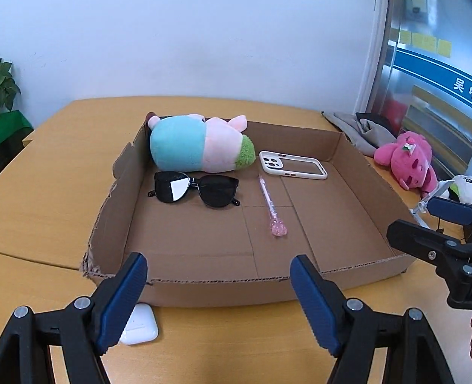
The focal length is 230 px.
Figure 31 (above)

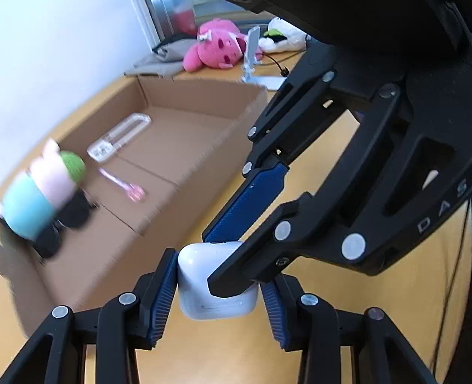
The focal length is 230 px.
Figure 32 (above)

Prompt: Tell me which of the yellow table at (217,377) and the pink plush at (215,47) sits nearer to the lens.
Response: The yellow table is closest.

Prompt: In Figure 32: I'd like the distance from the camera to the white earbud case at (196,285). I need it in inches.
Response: Estimated at 4.0 inches.

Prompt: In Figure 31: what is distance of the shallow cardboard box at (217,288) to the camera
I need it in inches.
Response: It's about 7.2 inches away.

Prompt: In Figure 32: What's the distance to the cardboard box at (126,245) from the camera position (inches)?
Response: 6.9 inches from the camera.

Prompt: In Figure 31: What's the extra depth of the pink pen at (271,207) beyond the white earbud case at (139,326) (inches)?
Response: Around 7.1 inches, I think.

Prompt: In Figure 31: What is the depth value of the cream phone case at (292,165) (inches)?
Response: 19.3 inches or so.

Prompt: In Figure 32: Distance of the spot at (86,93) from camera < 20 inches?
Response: nope

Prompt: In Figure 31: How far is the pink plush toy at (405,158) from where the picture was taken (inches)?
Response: About 19.8 inches.

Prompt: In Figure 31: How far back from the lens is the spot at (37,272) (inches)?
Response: About 8.2 inches from the camera.

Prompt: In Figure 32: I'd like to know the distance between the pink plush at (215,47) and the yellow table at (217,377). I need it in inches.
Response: ~26.6 inches

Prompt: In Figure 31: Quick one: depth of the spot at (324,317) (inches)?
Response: Approximately 2.9 inches.

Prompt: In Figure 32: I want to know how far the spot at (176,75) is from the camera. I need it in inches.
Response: Close to 25.6 inches.

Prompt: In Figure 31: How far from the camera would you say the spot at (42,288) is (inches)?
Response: Looks like 7.7 inches.

